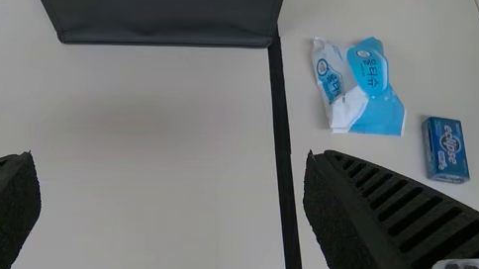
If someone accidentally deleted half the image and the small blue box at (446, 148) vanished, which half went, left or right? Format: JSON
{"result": "right"}
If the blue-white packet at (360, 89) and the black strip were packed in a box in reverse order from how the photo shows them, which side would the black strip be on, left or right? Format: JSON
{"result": "right"}
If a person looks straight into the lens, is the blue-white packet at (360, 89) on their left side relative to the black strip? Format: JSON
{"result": "yes"}
